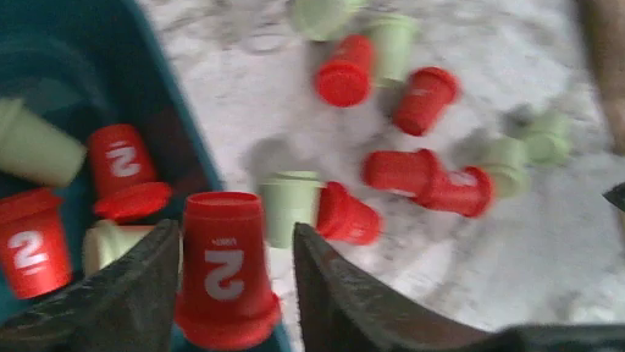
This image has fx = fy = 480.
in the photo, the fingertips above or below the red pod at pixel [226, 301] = above
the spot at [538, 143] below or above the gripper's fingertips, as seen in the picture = above
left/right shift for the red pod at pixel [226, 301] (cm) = right by 0.2
